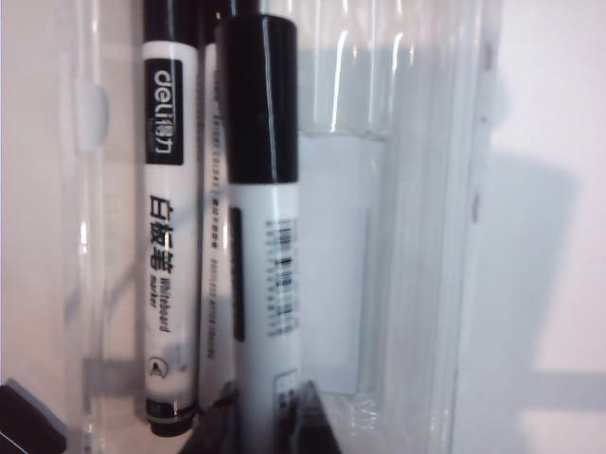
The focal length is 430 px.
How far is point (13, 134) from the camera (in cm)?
13.5
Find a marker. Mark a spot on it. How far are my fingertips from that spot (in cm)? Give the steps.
Where the fingertips would meet: at (268, 393), depth ≈ 9.6 cm
Marker: at (169, 46), depth ≈ 11.3 cm
Forward = object depth - fingertip depth = 11.3 - 9.6 = 1.7 cm
Right of the fingertips ≈ -2.8 cm
Down from the fingertips ≈ -8.4 cm
Total distance = √(forward² + right² + down²) = √(1.7² + (-2.8)² + (-8.4)²) = 9.0 cm
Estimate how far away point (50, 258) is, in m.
0.139
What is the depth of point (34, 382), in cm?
14.4
